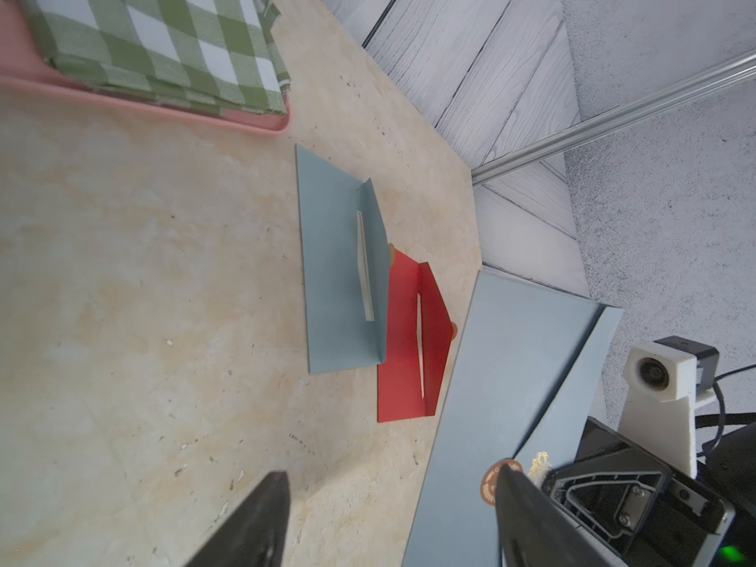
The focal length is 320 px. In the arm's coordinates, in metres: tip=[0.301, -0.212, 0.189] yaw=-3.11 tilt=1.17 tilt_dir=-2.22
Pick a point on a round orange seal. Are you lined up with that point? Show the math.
Round orange seal: at (484, 489)
Spot straight below the gripper: (143, 448)
Error right in the picture ≈ 0.111 m
Error up in the picture ≈ -0.020 m
Picture right, in the arm's axes = (cos(yaw), sin(yaw)) = (cos(-3.11), sin(-3.11)) = (-1.000, -0.032)
Picture up, in the arm's axes = (-sin(yaw), cos(yaw)) = (0.032, -1.000)
Move = error right × picture right + error up × picture up = 0.111 × (-1.000, -0.032) + (-0.020) × (0.032, -1.000) = (-0.112, 0.016) m
Target = tip + move = (0.301, -0.212) + (-0.112, 0.016) = (0.189, -0.196) m
Distance to move = √((-0.112)² + 0.016²) = 0.113 m
Lined up (within 0.02 m)? 0.113 ≥ 0.02, so no
